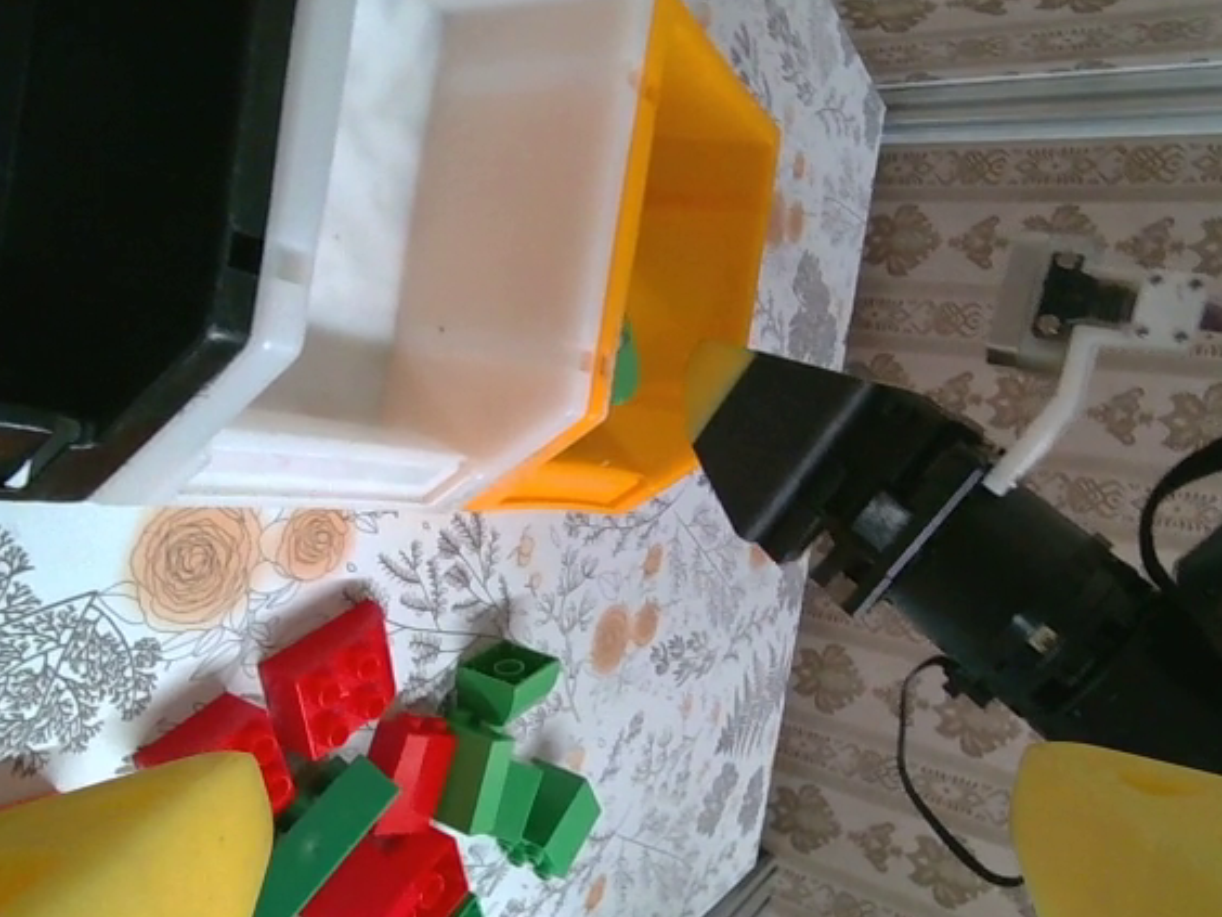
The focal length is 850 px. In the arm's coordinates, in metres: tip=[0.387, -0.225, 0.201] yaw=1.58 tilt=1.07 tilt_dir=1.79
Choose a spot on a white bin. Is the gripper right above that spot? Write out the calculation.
White bin: at (466, 217)
Going straight down, the gripper lands: left of the image
Gap right in the image: about 0.167 m
Gap up in the image: about 0.068 m
Image right, in the arm's axes = (cos(yaw), sin(yaw)) = (cos(1.58), sin(1.58)) = (-0.009, 1.000)
Image up, in the arm's axes = (-sin(yaw), cos(yaw)) = (-1.000, -0.009)
Move = gap right * image right + gap up * image up = 0.167 * (-0.009, 1.000) + 0.068 * (-1.000, -0.009) = (-0.070, 0.166) m
New position = tip + move = (0.387, -0.225) + (-0.070, 0.166) = (0.317, -0.059) m
Length of the move = sqrt((-0.070)^2 + 0.166^2) = 0.180 m
Lined up (within 0.02 m)? 0.180 >= 0.02, so no
